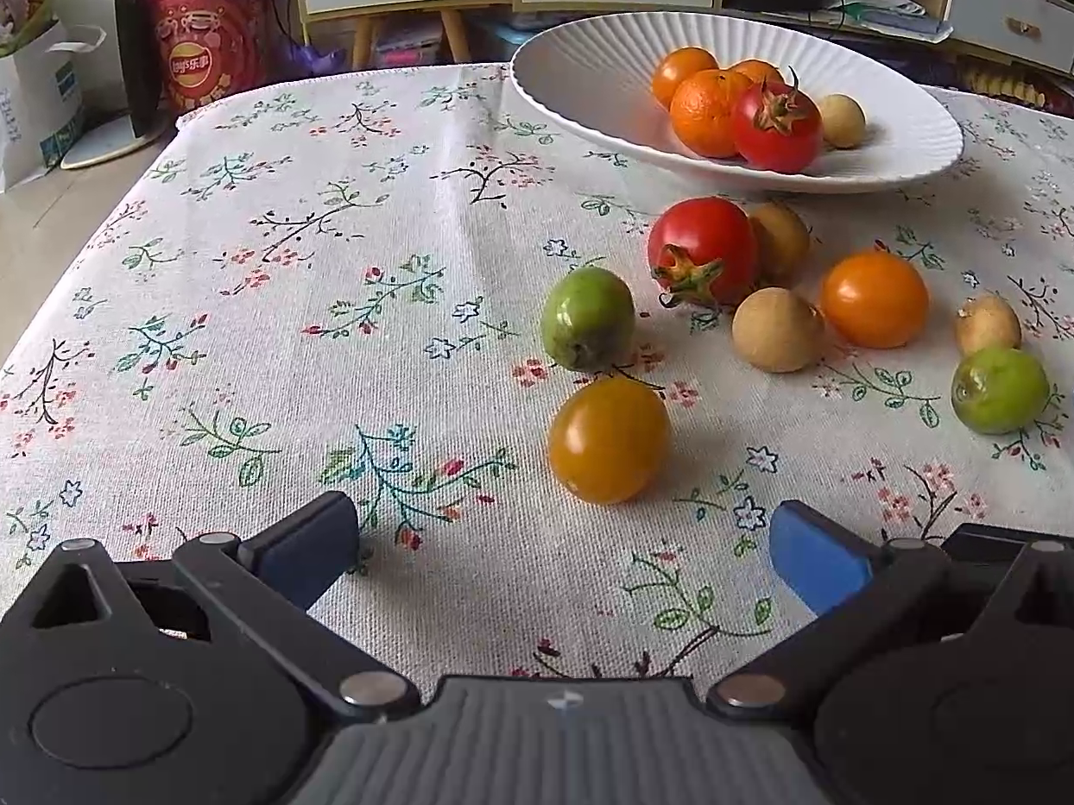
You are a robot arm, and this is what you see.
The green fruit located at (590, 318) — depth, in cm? 17.7
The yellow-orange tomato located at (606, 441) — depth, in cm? 14.5
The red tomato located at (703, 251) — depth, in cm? 19.6
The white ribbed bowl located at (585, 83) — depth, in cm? 29.2
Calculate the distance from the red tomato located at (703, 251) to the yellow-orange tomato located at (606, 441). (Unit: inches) 3.2
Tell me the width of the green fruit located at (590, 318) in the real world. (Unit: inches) 1.1
